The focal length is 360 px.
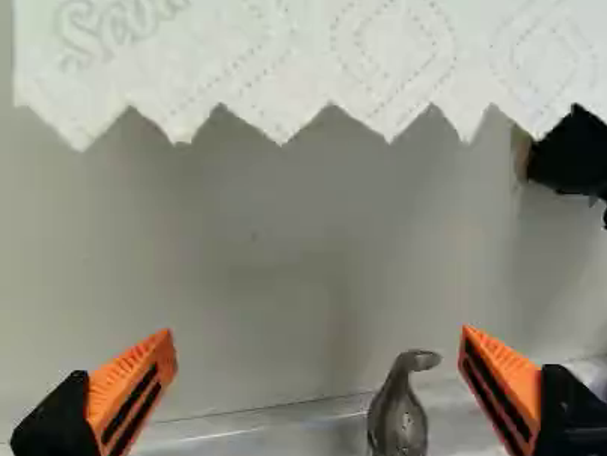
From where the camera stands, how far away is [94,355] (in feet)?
1.086

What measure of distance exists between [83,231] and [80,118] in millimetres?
253

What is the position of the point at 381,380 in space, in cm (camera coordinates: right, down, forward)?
(8.9, 17.3, 39.7)

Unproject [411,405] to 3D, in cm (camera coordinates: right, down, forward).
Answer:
(8.1, 13.4, 26.0)

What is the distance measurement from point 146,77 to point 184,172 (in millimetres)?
217

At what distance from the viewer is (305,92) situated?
7.8 cm

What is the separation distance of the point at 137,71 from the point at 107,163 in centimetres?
22.7

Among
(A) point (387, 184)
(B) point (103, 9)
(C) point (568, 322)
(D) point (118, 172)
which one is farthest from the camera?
(C) point (568, 322)

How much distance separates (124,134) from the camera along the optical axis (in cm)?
26.6

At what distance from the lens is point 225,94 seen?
7.5 cm

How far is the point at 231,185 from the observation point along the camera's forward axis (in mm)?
291

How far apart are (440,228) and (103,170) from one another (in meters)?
0.285

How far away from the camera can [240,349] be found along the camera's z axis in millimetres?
353

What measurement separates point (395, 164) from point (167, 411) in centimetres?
33.3

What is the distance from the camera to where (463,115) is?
84 mm

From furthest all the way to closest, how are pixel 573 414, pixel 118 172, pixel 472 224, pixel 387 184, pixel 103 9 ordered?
pixel 472 224
pixel 387 184
pixel 118 172
pixel 573 414
pixel 103 9

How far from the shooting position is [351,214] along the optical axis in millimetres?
315

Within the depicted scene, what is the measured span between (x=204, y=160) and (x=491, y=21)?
22.8 cm

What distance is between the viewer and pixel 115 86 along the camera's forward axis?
0.241 ft

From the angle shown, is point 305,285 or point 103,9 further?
point 305,285

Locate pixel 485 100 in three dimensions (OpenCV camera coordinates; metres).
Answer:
(0.043, -0.030, 0.086)

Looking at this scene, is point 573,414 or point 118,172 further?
point 118,172

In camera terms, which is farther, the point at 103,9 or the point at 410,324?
the point at 410,324
